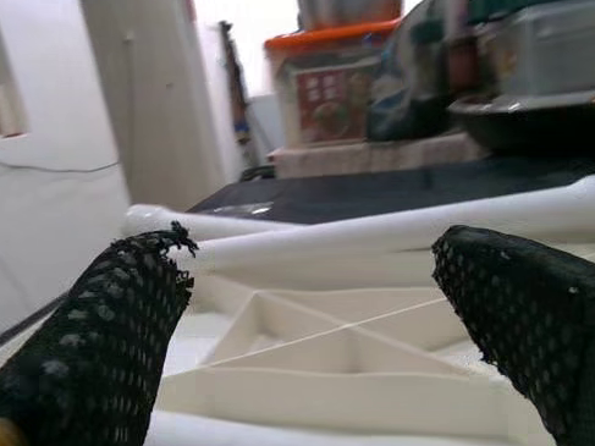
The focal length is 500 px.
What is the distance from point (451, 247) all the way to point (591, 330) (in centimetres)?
3.4

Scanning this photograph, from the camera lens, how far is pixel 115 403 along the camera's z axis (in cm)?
6.7

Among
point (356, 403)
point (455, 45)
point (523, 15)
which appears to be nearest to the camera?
point (356, 403)

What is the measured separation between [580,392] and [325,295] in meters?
0.287

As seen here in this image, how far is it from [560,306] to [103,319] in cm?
6.6

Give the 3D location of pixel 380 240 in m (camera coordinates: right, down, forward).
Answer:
(0.061, 0.012, 0.356)

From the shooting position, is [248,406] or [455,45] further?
[455,45]

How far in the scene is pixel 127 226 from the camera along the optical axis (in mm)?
454

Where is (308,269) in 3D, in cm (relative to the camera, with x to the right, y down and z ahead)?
(0.9, 3.4, 36.5)

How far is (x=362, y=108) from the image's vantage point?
1103 millimetres

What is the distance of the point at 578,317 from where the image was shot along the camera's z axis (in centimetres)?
6.8

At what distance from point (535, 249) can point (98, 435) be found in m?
0.071

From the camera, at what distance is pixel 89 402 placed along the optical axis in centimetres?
6.3

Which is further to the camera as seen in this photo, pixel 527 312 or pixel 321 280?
pixel 321 280

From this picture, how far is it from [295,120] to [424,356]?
95.2 cm

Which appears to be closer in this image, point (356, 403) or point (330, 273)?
point (356, 403)

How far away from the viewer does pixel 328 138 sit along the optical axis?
3.753 ft

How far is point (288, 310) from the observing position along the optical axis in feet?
1.106

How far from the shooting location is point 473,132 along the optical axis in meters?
0.837

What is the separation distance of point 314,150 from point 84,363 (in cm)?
108.3

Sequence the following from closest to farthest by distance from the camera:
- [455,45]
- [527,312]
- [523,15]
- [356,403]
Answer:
[527,312] → [356,403] → [523,15] → [455,45]

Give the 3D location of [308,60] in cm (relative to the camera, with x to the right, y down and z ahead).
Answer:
(2.7, -36.8, 110.8)

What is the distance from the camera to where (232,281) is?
1.251 feet
